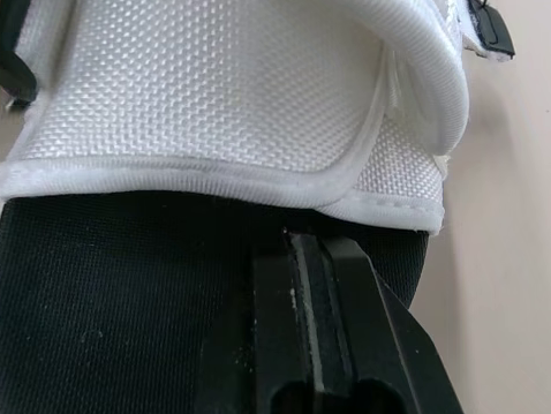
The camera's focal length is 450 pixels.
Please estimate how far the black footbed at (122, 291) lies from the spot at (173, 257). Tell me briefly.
The 3D distance between the black footbed at (122, 291) and the spot at (173, 257) comes to 12 mm.
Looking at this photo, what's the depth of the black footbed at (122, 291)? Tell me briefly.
The black footbed at (122, 291) appears at a camera distance of 87 mm.
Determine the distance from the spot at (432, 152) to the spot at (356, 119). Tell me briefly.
Taking depth into account, the spot at (432, 152) and the spot at (356, 119) are 27 mm apart.
